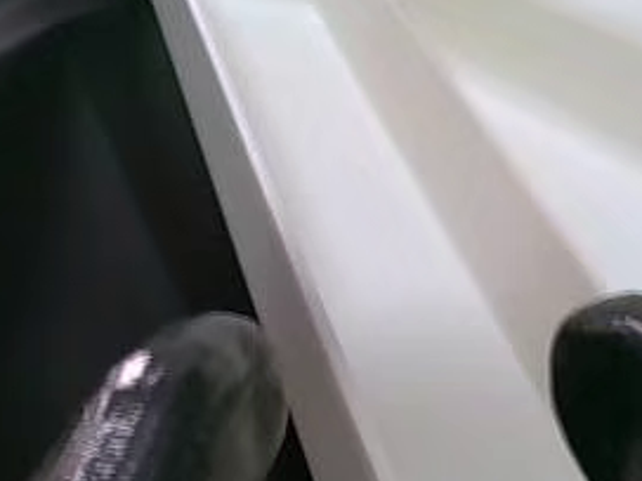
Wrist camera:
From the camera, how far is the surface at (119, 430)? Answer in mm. about 72mm
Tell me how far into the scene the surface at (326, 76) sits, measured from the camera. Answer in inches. about 9.1in
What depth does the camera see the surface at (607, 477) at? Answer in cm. about 8.6cm
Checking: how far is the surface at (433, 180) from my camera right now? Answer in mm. about 201mm
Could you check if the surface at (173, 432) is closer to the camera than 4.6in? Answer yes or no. yes
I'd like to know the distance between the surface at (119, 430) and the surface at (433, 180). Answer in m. about 0.138m
